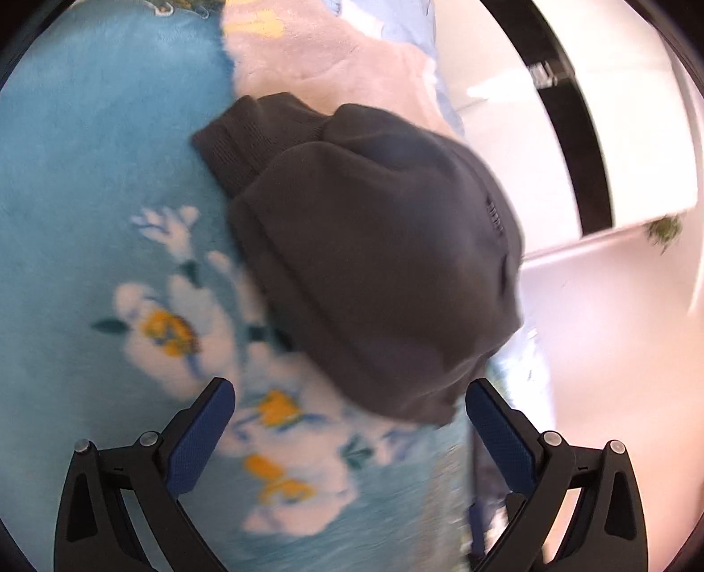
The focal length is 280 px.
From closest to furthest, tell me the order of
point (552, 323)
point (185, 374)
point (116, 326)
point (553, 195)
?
point (116, 326) < point (185, 374) < point (553, 195) < point (552, 323)

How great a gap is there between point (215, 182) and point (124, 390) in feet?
0.537

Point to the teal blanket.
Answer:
[104, 174]

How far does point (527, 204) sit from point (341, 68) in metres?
1.789

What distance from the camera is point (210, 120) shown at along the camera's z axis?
199mm

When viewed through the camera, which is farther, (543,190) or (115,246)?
(543,190)

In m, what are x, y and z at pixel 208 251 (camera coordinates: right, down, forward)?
(-0.098, -0.025, 0.171)

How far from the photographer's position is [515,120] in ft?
3.685

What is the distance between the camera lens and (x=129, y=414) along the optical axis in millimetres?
98

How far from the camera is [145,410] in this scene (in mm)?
106

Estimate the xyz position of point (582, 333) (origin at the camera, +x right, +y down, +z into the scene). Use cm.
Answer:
(174.8, 32.6, 151.6)

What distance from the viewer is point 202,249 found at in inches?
6.60

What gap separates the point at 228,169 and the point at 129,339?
0.470ft

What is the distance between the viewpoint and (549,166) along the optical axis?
4.128 ft

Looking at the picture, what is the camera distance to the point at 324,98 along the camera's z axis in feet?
0.860

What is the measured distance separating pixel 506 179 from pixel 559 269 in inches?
37.97

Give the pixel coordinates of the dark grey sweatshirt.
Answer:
[372,262]

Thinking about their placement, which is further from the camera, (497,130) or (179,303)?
(497,130)

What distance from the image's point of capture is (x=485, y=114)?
119.0cm
